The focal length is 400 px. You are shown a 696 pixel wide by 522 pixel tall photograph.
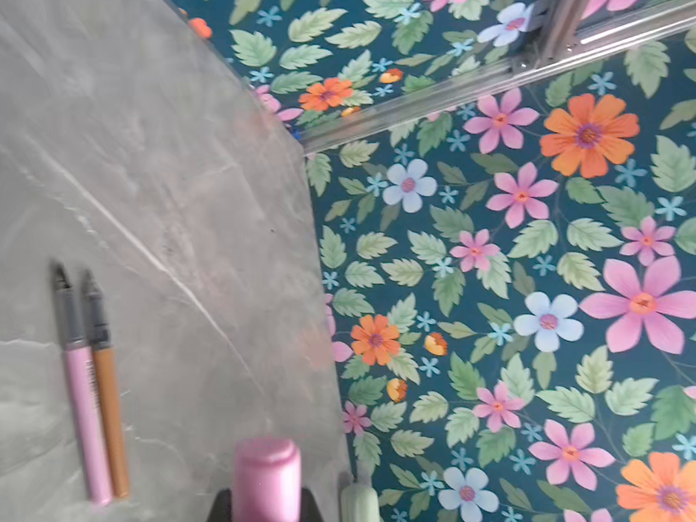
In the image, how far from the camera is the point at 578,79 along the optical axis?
713mm

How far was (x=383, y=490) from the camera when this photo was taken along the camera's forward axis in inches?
28.80

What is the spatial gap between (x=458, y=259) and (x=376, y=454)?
1.177 feet

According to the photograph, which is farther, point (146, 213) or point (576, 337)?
point (576, 337)

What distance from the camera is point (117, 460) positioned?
7.63 inches

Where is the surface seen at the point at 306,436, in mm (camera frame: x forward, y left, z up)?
(500, 57, -212)

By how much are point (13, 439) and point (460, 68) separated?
73.1 centimetres

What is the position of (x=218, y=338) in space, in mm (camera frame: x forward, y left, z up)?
(340, 117, -66)

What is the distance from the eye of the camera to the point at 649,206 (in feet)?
2.23

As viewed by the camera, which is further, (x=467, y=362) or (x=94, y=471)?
(x=467, y=362)

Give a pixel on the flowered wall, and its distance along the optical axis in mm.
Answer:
(586, 295), 689 mm

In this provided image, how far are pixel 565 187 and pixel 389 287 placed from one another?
0.30 metres

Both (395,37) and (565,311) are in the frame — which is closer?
(395,37)

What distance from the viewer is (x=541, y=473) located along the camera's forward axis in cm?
68.6

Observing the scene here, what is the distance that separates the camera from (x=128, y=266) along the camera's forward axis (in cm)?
24.5

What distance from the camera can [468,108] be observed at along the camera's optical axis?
0.74 m

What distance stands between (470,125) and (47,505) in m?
0.75

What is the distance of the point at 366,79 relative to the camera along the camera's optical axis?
661mm
